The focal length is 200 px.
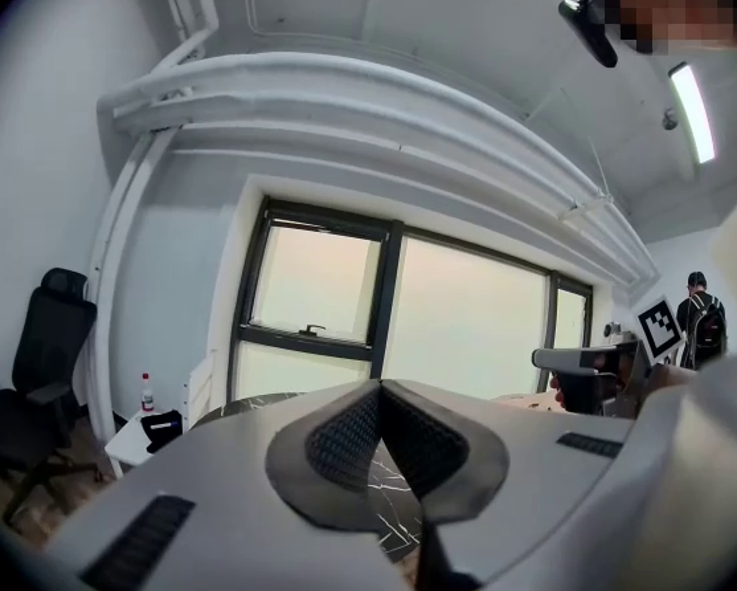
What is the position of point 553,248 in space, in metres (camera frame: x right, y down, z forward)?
(1.520, -0.368, 1.234)

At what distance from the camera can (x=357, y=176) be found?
3.359 ft

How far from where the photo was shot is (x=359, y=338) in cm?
133.7

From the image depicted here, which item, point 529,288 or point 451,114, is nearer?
point 451,114

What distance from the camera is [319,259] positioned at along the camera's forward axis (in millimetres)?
1320

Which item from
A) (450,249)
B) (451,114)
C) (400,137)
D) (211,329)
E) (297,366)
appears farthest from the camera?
(450,249)

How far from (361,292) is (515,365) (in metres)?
1.511

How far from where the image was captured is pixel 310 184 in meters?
1.008

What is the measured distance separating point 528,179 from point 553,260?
91.9cm

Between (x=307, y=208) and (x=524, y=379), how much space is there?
2.347 m

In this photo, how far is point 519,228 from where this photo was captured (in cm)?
118.7

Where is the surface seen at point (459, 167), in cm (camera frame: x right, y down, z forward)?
(52.1, -73.4, 95.0)

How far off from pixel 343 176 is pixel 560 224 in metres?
1.721

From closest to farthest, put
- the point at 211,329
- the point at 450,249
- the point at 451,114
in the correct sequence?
1. the point at 451,114
2. the point at 211,329
3. the point at 450,249

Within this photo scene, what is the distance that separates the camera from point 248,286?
3.880ft

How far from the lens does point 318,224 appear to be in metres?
1.262

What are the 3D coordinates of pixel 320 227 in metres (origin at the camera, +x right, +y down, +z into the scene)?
(-0.319, -0.448, 1.260)

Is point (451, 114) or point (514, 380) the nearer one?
point (451, 114)

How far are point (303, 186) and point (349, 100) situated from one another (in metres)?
0.526

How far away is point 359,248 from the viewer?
135.5cm

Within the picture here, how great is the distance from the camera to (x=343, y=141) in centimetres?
91.8

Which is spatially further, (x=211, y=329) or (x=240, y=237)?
(x=240, y=237)

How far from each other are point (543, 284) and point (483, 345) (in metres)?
0.969
